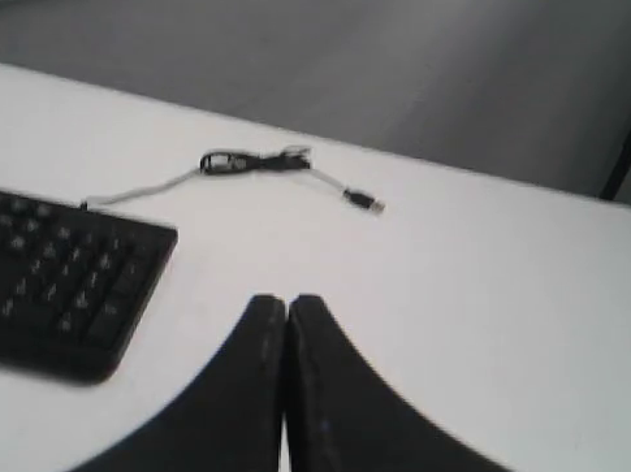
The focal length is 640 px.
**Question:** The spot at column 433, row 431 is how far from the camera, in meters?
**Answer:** approximately 0.075 meters

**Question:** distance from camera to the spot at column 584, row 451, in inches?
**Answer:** approximately 16.2 inches

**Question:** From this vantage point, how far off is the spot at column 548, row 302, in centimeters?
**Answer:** approximately 53.7 centimeters

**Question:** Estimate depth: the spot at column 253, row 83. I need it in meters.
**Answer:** approximately 1.141 meters

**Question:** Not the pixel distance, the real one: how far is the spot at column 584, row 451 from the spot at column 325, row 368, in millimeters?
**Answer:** approximately 378 millimeters

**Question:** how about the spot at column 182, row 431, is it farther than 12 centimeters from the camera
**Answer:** no

